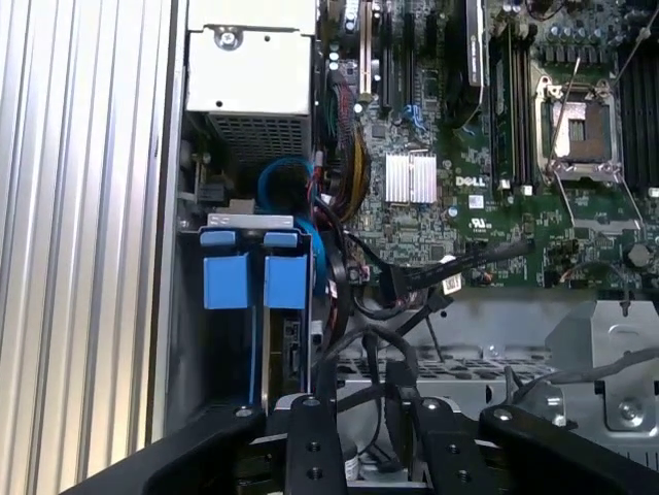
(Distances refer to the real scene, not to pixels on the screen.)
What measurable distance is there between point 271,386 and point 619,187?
351 mm

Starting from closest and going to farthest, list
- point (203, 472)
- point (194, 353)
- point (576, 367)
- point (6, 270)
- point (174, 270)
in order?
point (203, 472)
point (174, 270)
point (194, 353)
point (576, 367)
point (6, 270)

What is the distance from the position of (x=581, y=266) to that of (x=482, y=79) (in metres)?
0.187

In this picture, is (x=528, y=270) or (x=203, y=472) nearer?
(x=203, y=472)

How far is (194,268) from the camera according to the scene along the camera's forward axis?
0.232 meters

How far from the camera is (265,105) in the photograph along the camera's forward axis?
0.205 metres

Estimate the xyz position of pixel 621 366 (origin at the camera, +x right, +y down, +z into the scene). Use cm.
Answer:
(16.6, 6.5, 22.9)

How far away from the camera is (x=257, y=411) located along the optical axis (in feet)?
0.359

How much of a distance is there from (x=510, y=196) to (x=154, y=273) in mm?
291

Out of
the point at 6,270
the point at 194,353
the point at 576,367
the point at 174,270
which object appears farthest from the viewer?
the point at 6,270

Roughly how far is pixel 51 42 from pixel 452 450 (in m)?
0.465

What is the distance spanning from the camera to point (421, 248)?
34.9 centimetres

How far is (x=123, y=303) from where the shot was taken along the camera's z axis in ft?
1.157

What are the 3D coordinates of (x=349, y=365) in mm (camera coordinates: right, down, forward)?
(14, 84, 302)

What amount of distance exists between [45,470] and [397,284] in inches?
13.02

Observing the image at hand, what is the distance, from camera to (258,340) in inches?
9.17

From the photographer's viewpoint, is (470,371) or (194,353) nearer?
(194,353)

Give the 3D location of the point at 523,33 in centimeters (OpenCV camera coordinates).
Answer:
(17.0, -19.1, 35.3)

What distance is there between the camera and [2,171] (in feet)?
1.174

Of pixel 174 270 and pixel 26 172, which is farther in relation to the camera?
pixel 26 172

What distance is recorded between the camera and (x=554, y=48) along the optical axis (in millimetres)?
367

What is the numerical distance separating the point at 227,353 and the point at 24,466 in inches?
7.64

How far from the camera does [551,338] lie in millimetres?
312
